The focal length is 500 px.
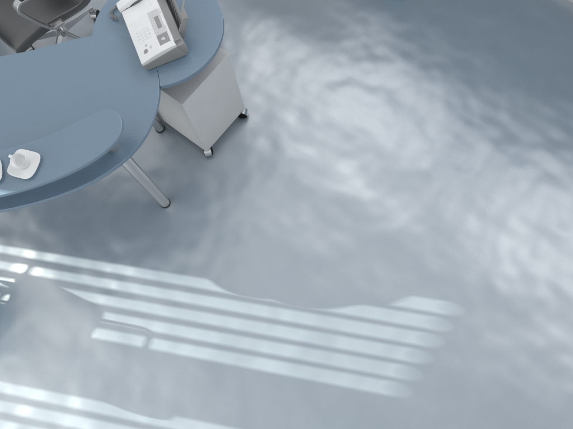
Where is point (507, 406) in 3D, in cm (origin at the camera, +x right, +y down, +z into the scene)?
(108, 94, 243)

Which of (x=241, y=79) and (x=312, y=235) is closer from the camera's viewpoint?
(x=312, y=235)

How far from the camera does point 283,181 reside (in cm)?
286

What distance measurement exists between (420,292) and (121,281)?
1624 mm

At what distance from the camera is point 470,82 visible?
9.75ft

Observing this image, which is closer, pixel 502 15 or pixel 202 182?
pixel 202 182

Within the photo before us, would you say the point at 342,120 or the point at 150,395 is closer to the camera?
the point at 150,395

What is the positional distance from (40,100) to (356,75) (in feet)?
5.80

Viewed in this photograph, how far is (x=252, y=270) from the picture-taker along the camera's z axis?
8.91 ft

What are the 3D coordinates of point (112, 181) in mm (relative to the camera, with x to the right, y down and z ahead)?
(-1029, -197, 2929)

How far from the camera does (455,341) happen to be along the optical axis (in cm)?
254

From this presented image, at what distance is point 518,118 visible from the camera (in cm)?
288

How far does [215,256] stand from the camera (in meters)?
2.75

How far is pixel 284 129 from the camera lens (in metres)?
2.96

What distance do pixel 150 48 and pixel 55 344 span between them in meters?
1.64

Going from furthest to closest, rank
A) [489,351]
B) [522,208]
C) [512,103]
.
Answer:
[512,103], [522,208], [489,351]

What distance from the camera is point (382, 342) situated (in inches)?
101

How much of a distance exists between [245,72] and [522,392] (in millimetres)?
2356

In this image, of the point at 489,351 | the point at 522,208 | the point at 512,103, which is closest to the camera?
the point at 489,351

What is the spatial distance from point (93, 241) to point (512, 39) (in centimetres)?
278

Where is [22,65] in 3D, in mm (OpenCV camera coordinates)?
(-1227, -692, 2302)

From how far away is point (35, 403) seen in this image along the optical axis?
8.46 ft

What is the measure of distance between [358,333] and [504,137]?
55.3 inches
